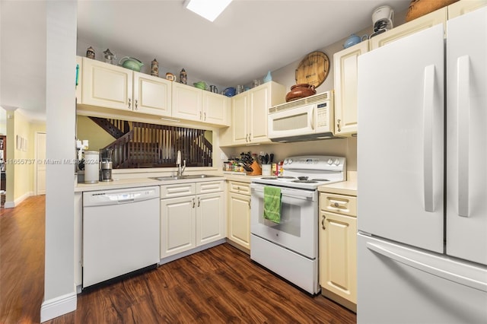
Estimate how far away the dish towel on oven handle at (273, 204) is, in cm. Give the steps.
Opposite edges: (272, 186), (272, 222)
Real size ≈ 33.5 cm
Apparent size = 222 - 186 = 36 px
Focal length ≈ 200 px
Distance = focal length × real size / apparent size = 200 × 33.5 / 36 = 186.1 cm
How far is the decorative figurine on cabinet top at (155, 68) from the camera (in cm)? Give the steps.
Opposite edges: (155, 58), (154, 76)
Real size ≈ 20.9 cm
Apparent size = √((155 - 154)² + (76 - 58)²) = 18 px
Distance = focal length × real size / apparent size = 200 × 20.9 / 18 = 232.2 cm
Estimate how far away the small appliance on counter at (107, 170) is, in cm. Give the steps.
Opposite edges: (106, 159), (106, 181)
Real size ≈ 22.8 cm
Apparent size = 181 - 159 = 22 px
Distance = focal length × real size / apparent size = 200 × 22.8 / 22 = 207.3 cm
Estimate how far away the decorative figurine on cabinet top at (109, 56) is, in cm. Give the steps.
Opposite edges: (109, 48), (109, 63)
Real size ≈ 15.2 cm
Apparent size = 63 - 48 = 15 px
Distance = focal length × real size / apparent size = 200 × 15.2 / 15 = 202.7 cm
